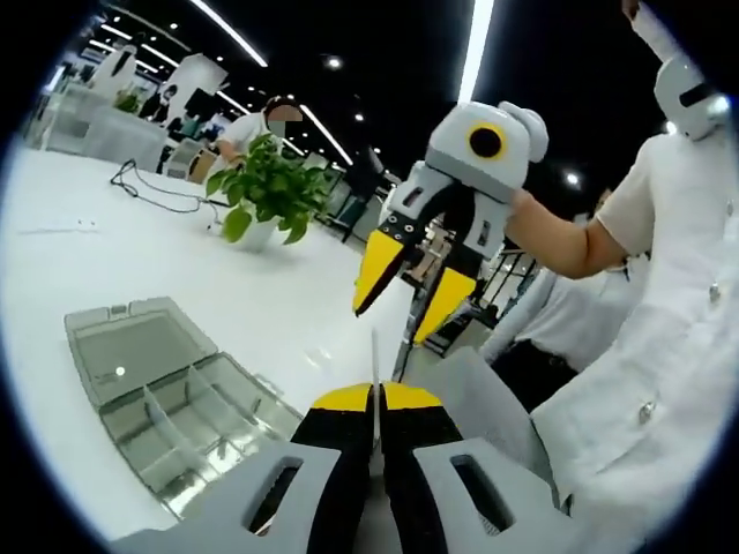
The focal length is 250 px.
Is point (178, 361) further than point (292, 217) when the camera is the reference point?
No

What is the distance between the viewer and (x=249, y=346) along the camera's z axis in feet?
0.985

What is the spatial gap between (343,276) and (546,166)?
122.16 inches

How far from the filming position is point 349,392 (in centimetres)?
9.6

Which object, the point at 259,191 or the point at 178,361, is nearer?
the point at 178,361

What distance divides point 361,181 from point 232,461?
6.430 ft

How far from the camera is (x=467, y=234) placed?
0.149 m

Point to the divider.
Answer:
(374, 364)

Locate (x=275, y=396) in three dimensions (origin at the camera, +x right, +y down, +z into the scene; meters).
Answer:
(-0.095, 0.116, 0.198)

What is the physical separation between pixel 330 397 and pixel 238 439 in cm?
16.7

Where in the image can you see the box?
(173, 399)

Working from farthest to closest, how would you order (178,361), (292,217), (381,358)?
1. (292,217)
2. (381,358)
3. (178,361)

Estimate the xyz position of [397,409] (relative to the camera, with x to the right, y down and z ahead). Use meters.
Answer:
(0.009, 0.051, 0.082)

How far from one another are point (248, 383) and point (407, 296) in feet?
3.771

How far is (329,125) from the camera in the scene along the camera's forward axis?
444.2cm

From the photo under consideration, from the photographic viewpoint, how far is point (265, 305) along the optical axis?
42.5 cm

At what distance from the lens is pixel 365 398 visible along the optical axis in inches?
3.61

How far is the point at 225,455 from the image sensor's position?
137mm

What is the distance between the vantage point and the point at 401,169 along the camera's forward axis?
495.8cm
